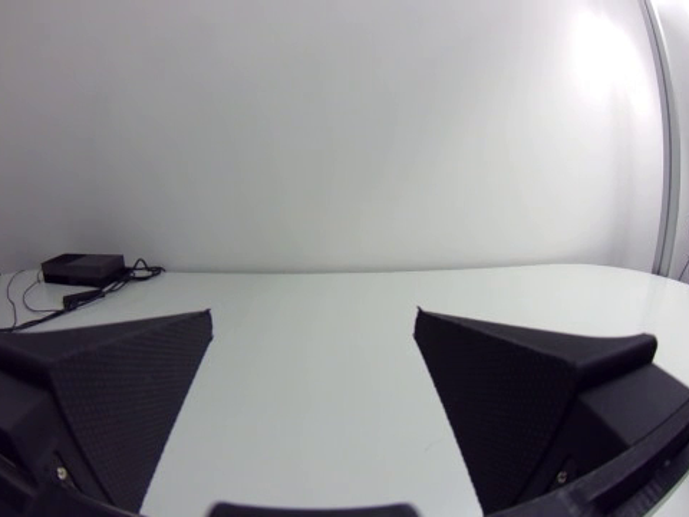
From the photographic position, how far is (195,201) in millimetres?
743

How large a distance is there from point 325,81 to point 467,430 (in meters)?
0.765

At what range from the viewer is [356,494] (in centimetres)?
22.8

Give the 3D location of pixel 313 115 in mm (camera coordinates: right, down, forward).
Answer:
(-68, -332, 708)

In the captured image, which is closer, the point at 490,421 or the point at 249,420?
the point at 490,421

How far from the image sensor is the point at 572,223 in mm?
857

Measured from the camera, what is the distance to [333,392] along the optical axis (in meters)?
0.373

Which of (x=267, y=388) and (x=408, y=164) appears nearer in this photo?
(x=267, y=388)

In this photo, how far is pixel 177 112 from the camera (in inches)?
26.41

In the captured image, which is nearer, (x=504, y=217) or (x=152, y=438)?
(x=152, y=438)

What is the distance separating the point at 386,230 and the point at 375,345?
382 millimetres

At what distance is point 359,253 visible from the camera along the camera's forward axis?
81.6cm

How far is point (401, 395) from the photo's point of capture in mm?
366

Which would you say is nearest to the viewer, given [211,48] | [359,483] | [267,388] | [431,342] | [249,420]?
[431,342]

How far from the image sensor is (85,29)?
549 mm

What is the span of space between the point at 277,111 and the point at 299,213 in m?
0.251

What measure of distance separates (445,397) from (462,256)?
80.9cm

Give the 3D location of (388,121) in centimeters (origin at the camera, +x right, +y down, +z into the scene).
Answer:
(11.0, -32.3, 72.6)

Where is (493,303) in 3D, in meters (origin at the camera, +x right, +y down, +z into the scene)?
(0.305, 0.095, 0.616)

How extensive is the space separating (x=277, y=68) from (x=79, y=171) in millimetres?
637

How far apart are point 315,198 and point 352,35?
419 millimetres

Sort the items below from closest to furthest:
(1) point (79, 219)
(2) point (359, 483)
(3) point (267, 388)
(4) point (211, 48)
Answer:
(2) point (359, 483) < (3) point (267, 388) < (4) point (211, 48) < (1) point (79, 219)

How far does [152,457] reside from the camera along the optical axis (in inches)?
2.46
